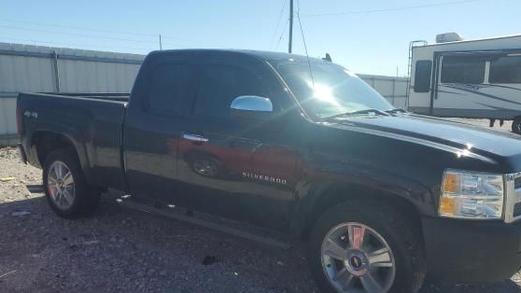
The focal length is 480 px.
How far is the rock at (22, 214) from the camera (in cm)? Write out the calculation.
Opposite edges: (11, 214), (30, 213)
Physical size ≈ 23.5 cm
Size in pixels = √((30 − 11)² + (214 − 213)²) = 19 px
Depth = focal length × physical size / size in pixels = 480 × 23.5 / 19 = 593.7 cm
